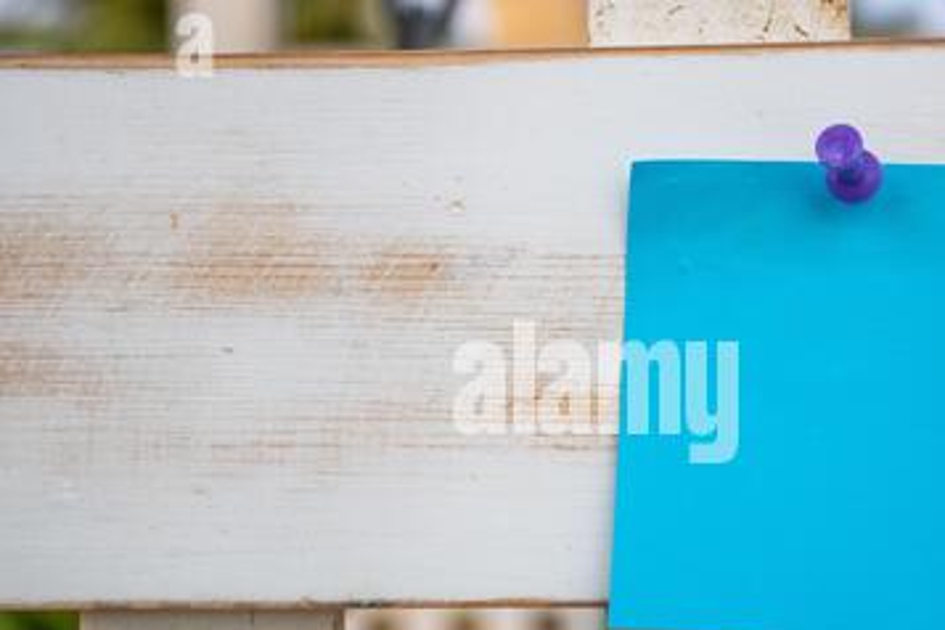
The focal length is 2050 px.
Prompt: how far apart the blue sticky note near (858, 406) and the purple push pin near (848, 165)
A) 1.5 in
B) 2.2 in
C) 3.1 in
Response: A) 1.5 in

Prompt: How far from the camera would you say the purple push pin is?
A) 12.9 in
B) 26.9 in
Response: A) 12.9 in

